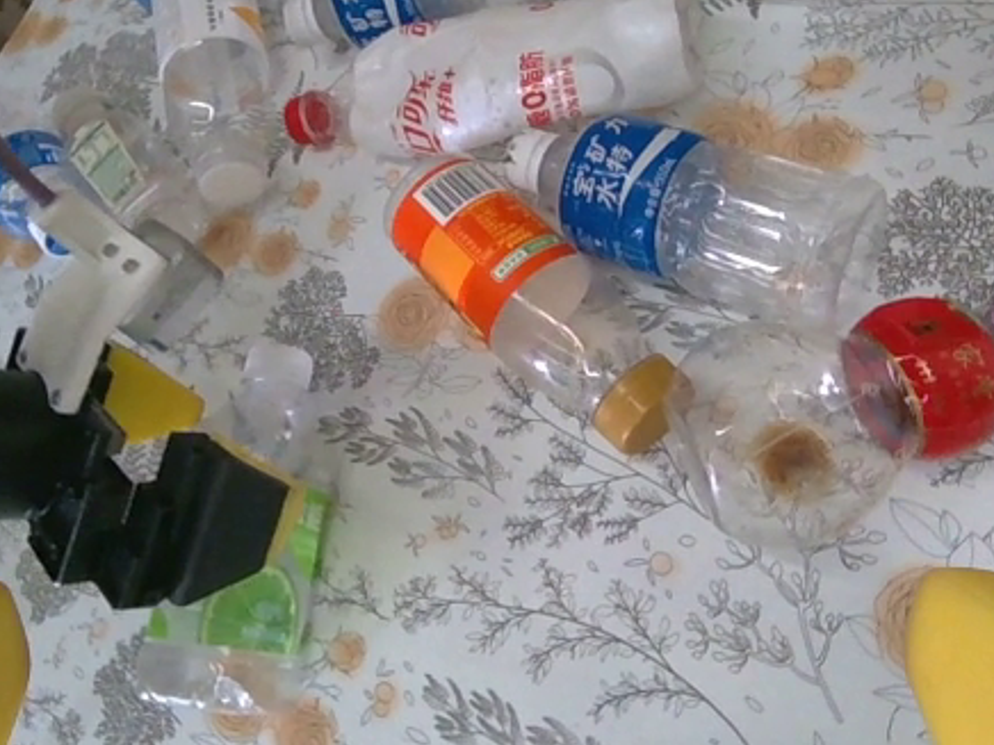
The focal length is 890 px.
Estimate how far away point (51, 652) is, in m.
0.461
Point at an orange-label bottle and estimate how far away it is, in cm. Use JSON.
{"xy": [461, 224], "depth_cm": 38.7}
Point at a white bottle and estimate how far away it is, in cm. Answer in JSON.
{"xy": [457, 85], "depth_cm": 44.8}
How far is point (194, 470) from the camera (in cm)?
32.0
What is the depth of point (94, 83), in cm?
66.8
